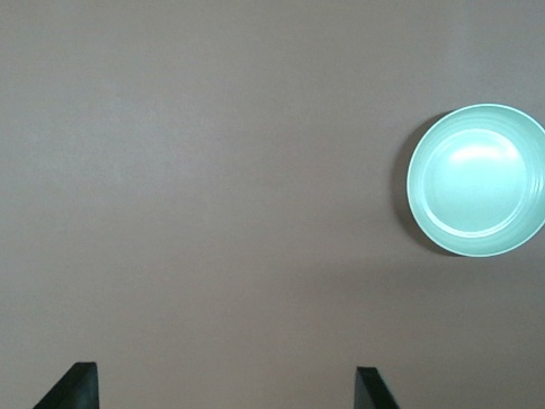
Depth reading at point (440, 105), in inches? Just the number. 23.4
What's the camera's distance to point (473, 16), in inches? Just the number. 23.1
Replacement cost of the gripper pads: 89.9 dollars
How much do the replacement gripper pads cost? They cost 89.9 dollars.
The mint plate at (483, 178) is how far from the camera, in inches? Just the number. 23.7
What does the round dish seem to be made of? It looks like smooth, glossy plastic or glazed ceramic.
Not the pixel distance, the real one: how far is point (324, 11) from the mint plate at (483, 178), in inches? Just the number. 12.1
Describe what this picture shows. A shiny mint-green plate sits at the right side of a plain greyish-beige surface, with the two dark gripper fingers showing at the bottom edge.
